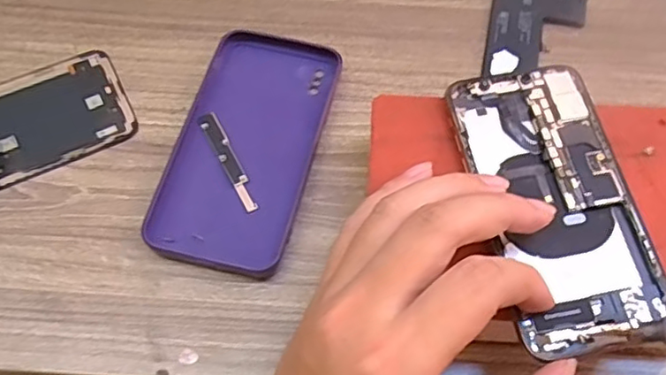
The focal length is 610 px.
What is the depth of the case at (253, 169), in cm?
33.6
